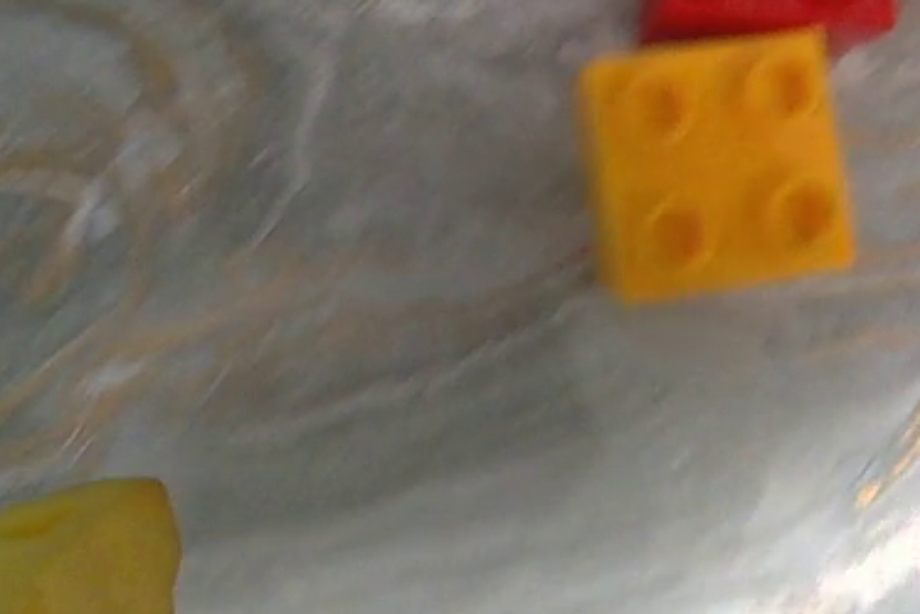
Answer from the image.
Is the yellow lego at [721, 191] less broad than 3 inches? Yep
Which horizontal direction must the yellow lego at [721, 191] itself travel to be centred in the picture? Left
